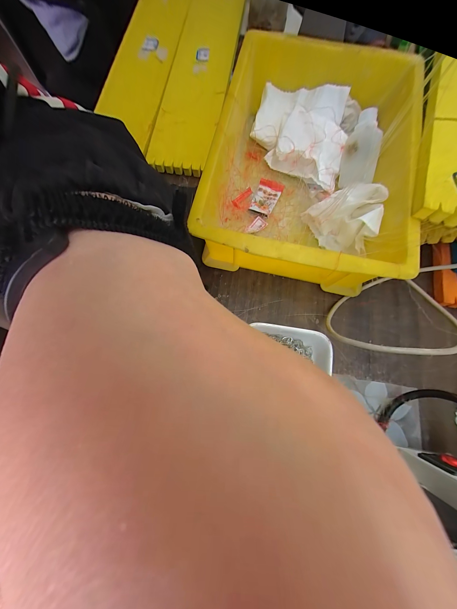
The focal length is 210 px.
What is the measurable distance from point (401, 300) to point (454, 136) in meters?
0.144

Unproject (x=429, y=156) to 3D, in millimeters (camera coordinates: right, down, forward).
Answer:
(160, -118, 165)

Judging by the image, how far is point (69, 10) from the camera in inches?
16.85

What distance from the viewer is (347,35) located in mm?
235

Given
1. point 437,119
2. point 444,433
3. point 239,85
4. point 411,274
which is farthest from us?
point 239,85

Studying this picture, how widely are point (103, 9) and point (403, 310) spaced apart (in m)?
0.662

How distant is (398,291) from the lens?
22.6cm

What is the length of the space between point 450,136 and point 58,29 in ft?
2.704

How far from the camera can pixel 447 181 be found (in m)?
0.158

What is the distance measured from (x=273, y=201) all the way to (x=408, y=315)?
19.5 centimetres

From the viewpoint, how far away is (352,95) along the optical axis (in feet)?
0.775

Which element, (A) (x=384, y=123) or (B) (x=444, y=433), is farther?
(A) (x=384, y=123)

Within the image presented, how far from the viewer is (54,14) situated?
46.1cm

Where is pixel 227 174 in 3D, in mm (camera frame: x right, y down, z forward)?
(-1, -130, 208)

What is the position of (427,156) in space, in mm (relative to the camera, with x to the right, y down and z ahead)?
(160, -120, 168)

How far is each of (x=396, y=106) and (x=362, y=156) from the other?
67 mm

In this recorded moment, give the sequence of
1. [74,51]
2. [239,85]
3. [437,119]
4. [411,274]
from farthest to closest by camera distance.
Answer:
[74,51] > [239,85] > [437,119] > [411,274]

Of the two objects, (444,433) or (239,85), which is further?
(239,85)

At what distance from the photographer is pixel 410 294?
22.5cm

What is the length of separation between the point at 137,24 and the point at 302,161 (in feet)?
1.559

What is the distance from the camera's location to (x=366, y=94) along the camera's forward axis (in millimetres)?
230

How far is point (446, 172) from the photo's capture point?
6.31 inches

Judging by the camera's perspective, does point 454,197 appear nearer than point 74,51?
Yes
